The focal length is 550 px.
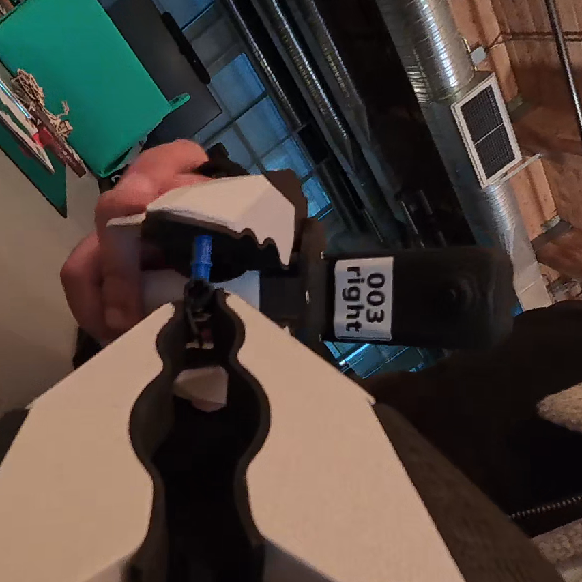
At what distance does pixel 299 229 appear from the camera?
236 mm

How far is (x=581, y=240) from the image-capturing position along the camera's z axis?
5.085 meters

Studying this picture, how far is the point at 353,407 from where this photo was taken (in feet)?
0.315

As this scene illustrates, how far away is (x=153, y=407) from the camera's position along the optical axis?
0.095 meters

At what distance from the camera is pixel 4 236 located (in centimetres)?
48.5

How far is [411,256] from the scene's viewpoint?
0.263 metres

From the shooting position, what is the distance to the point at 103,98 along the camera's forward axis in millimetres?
1336

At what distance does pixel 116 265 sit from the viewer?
0.728 ft

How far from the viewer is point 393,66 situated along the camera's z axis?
17.246 feet
